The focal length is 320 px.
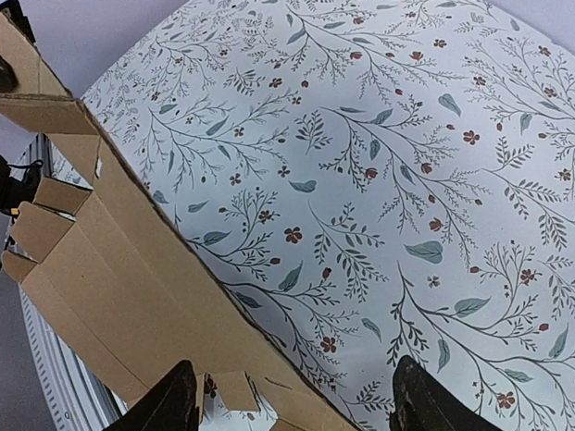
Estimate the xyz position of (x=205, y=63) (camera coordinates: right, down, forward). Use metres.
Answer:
(-0.126, -0.231, 0.432)

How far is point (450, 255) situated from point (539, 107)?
0.20 m

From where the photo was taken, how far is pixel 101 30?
0.51 metres

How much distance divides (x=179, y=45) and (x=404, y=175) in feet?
1.47

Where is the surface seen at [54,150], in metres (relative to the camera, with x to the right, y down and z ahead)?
(-0.477, -0.132, 0.515)

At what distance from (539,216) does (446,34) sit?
0.25 meters

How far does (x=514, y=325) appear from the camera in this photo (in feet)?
0.67

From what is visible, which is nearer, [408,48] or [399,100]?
[399,100]

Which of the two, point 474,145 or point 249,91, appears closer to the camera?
point 474,145

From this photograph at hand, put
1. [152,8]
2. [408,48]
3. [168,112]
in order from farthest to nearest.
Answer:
[152,8]
[168,112]
[408,48]

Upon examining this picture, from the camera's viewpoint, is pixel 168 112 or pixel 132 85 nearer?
pixel 168 112

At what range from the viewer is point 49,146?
531 millimetres

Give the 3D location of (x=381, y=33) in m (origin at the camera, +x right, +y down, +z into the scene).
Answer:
(0.121, -0.234, 0.348)

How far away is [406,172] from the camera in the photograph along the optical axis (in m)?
0.28

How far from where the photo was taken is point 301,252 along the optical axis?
0.28 m

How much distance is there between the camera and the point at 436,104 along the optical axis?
0.958 feet

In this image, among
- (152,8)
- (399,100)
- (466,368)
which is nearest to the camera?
(466,368)

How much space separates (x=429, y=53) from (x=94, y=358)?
1.575ft

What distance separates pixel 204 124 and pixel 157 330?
0.26 metres

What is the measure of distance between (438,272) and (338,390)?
13.0 centimetres

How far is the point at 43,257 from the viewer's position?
0.21 metres

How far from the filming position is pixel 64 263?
21.3 cm

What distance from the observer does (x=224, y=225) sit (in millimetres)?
321
